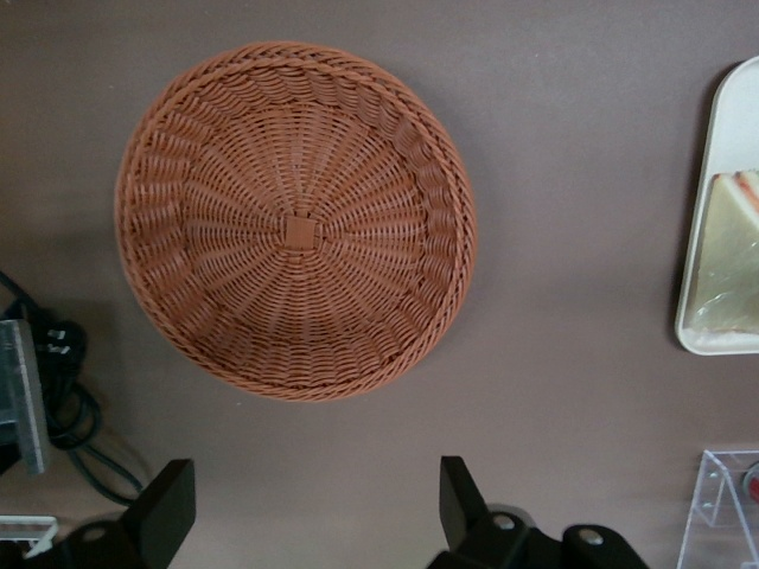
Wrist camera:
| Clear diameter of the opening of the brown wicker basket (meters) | 0.27 |
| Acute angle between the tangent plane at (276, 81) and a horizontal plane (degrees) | 60 |
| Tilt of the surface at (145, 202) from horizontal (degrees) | 62 |
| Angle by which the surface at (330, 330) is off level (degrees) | 0 |
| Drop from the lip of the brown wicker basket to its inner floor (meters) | 0.04 |
